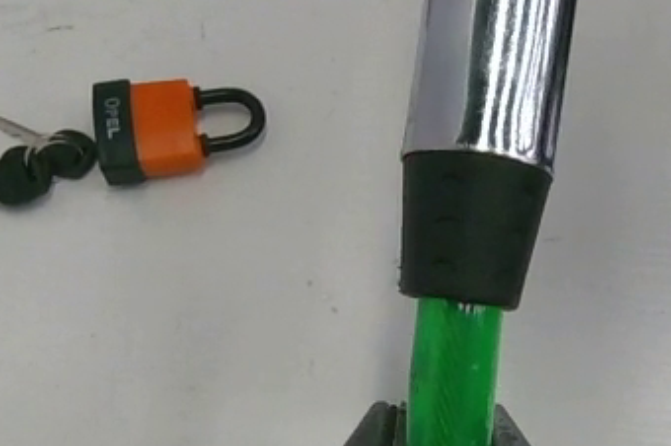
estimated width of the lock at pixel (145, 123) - 0.04 m.
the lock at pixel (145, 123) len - 0.07 m.
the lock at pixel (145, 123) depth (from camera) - 0.33 m.
